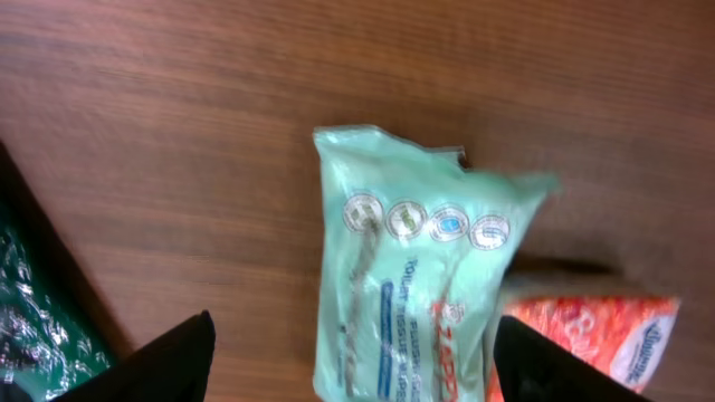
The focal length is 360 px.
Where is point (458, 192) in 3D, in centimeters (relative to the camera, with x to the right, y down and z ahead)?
(3.7, -0.2, 12.9)

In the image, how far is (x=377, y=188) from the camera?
0.130 meters

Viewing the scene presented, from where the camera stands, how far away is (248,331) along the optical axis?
167 mm

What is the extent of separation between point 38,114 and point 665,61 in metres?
0.251

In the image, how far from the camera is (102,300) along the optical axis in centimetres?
15.9

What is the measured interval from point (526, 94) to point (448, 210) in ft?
0.204

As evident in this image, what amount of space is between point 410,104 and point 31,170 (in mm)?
154

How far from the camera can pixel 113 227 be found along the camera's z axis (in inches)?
5.97

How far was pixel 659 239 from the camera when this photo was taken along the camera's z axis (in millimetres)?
167

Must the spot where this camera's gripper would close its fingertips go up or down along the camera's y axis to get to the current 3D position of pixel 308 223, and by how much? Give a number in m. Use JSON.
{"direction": "up", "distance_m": 0.024}

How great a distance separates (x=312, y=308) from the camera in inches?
6.53

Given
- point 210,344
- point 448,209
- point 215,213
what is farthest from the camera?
point 215,213

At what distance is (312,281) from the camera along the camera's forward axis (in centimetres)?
16.2

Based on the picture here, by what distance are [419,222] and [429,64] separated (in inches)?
2.48

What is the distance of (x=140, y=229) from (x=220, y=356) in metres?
0.069

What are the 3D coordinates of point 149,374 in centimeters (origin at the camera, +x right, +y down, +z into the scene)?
(-3.8, 3.2, 6.6)

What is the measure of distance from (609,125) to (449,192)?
8.3cm

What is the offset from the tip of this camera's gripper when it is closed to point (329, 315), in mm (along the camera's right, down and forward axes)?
(-10, 13, 54)

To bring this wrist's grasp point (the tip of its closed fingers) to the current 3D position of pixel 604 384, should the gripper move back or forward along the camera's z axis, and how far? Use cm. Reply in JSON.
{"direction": "back", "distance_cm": 3.5}

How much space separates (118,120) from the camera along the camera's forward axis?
0.463 ft

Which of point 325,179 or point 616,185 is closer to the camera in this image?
point 325,179

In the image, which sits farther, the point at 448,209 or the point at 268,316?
the point at 268,316

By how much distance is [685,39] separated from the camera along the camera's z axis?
14.5cm

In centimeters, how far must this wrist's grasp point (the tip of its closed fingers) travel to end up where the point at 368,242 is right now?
4.5

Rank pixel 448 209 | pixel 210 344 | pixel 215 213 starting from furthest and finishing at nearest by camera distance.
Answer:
pixel 215 213, pixel 448 209, pixel 210 344

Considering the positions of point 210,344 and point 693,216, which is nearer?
point 210,344

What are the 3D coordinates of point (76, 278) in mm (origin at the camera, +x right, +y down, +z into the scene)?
(-121, 34, 156)
